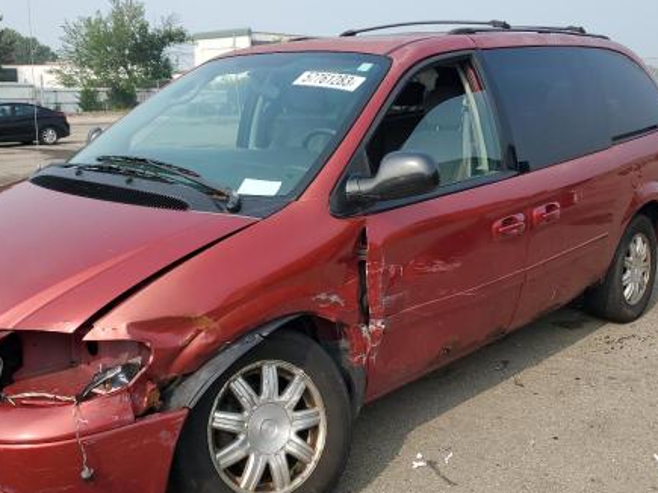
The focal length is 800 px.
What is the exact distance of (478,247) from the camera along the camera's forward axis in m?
3.56

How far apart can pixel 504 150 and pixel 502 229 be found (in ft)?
1.39

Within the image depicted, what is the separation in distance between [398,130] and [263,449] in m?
1.47

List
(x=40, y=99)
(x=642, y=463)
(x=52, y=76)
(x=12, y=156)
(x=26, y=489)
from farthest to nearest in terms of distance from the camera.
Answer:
1. (x=52, y=76)
2. (x=40, y=99)
3. (x=12, y=156)
4. (x=642, y=463)
5. (x=26, y=489)

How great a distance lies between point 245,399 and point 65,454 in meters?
0.64

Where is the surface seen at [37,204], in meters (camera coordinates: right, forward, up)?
(-1.16, 3.11, 0.17)

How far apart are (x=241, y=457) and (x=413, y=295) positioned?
991 mm

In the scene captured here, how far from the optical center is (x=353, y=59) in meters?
3.56

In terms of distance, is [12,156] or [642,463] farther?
[12,156]

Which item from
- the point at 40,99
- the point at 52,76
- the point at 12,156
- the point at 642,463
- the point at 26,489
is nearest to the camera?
the point at 26,489

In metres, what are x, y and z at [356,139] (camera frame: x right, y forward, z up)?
(0.11, 3.16, 0.42)

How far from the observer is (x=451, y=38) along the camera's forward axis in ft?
12.6

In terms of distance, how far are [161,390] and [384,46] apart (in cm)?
197

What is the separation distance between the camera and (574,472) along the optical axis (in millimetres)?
3321

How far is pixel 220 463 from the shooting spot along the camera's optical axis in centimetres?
264

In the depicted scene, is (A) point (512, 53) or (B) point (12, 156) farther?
(B) point (12, 156)

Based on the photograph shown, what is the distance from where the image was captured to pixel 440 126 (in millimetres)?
3638

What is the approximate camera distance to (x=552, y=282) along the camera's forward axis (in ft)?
13.9

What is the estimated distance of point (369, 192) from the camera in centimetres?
301

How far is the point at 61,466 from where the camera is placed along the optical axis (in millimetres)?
2277

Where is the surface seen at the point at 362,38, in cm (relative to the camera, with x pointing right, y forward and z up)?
(16, 394, 103)

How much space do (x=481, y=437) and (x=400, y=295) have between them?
0.88 m
